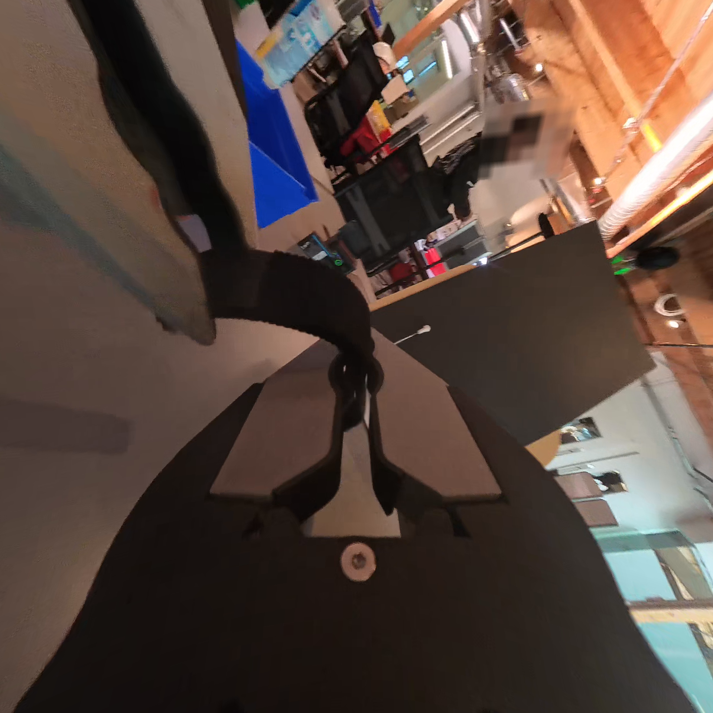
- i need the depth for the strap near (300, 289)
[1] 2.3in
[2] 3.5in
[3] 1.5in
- 2
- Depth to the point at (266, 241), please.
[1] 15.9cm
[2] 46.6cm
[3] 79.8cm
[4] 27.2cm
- 2
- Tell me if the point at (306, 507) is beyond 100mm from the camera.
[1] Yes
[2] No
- 2
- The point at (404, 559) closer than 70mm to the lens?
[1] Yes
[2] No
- 1
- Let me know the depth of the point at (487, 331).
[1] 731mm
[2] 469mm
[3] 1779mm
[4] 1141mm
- 2
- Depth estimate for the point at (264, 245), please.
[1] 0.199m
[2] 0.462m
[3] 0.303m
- 2
